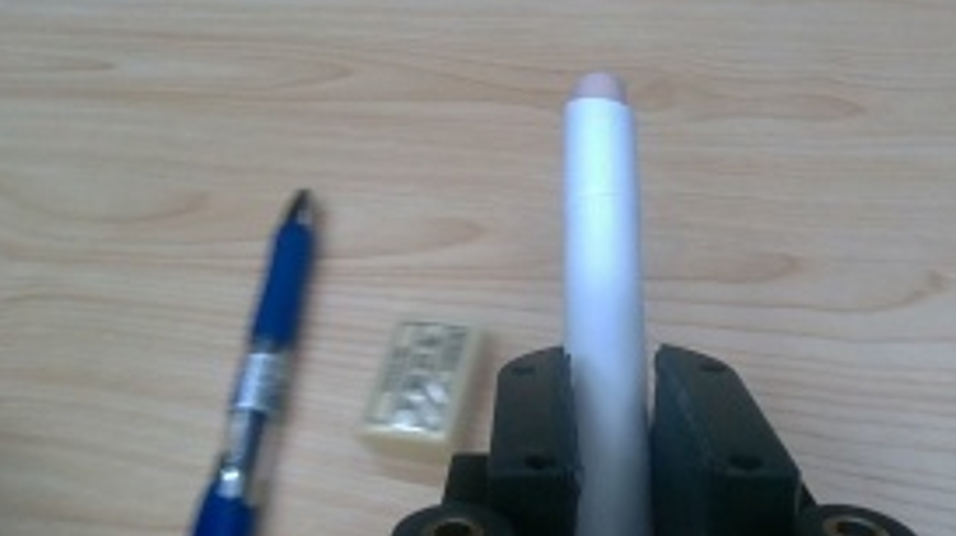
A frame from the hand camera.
Quick question, how long is the eraser? Use millimetres.
32 millimeters
Set the gripper width for the eraser: how wide is it? Use millimetres.
23 millimeters
how far away is the eraser from the camera in this shot
Use millimetres.
168 millimeters
